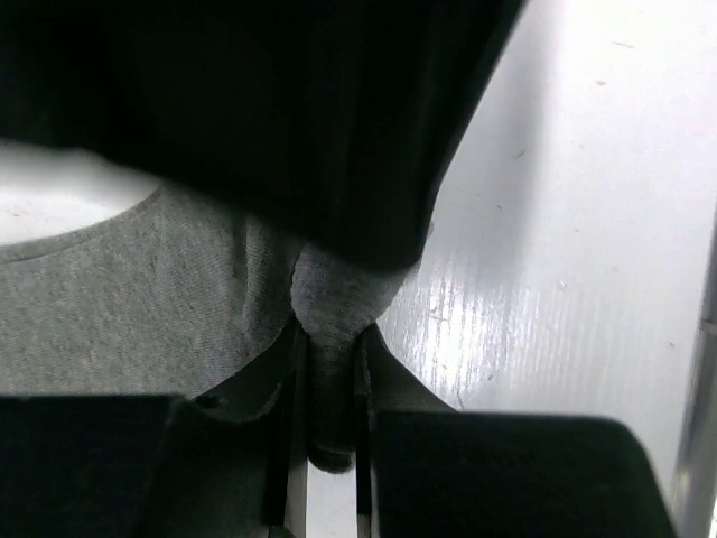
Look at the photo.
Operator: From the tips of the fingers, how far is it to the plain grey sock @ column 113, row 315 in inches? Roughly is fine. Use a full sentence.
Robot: From the fingertips, the distance to the plain grey sock @ column 113, row 315 comes to 3 inches.
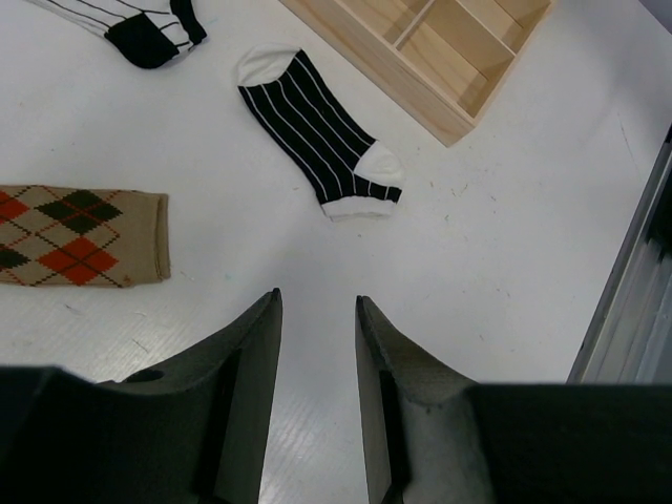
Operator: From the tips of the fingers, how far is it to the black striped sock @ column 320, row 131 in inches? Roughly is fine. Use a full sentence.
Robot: From the fingertips, the distance to the black striped sock @ column 320, row 131 comes to 11 inches.
